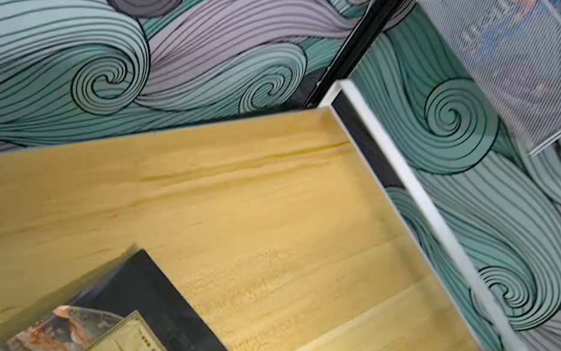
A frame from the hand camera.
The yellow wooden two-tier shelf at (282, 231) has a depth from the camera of 9.4 inches.
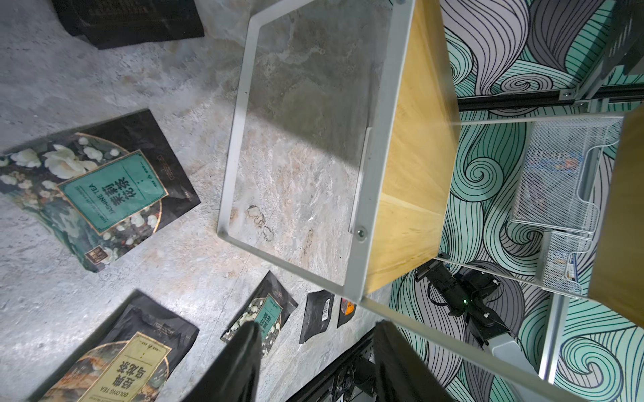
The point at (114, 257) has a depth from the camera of 6.4 inches.
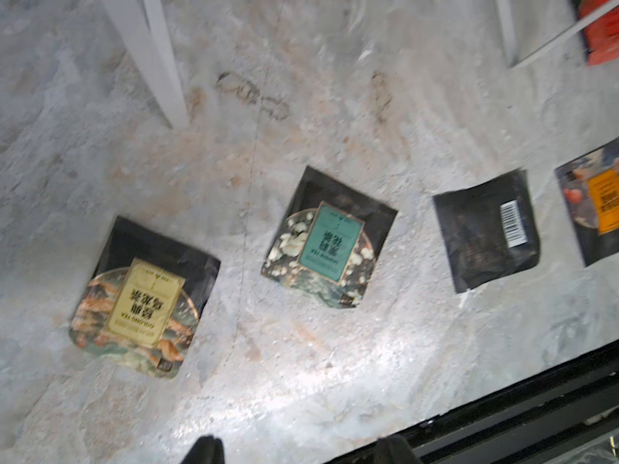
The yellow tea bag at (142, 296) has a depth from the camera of 9.6 inches.
